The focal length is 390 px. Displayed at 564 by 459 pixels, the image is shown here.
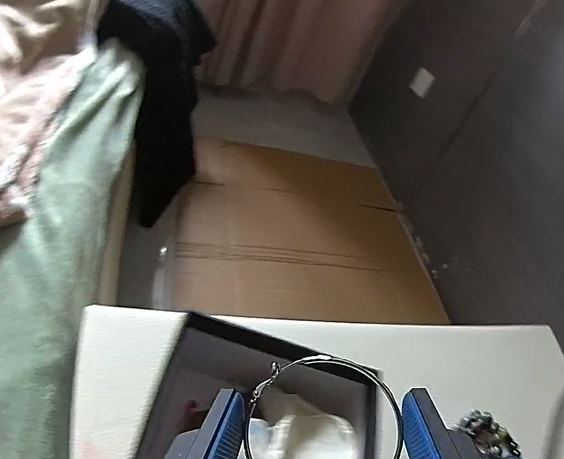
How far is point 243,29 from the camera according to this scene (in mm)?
1271

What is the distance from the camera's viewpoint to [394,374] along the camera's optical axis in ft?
0.834

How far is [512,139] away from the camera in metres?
0.818

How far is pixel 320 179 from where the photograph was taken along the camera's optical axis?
123.0 centimetres

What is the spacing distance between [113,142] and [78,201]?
0.136 meters

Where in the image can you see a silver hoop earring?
(324,432)

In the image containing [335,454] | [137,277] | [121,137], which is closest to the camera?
[335,454]

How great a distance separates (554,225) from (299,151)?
84.7 centimetres

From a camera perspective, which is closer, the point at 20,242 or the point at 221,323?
the point at 221,323

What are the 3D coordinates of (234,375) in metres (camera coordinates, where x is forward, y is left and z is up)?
(0.200, 0.027, -0.078)

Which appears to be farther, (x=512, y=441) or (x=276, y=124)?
(x=276, y=124)

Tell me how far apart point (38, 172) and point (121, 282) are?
0.508m

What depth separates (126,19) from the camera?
1.704 feet

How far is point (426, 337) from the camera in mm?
288

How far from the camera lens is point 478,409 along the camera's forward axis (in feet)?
0.819

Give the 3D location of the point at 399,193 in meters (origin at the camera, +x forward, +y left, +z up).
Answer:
(1.246, -0.380, 0.125)

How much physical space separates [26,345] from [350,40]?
58.02 inches

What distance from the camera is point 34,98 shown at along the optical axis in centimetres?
32.4
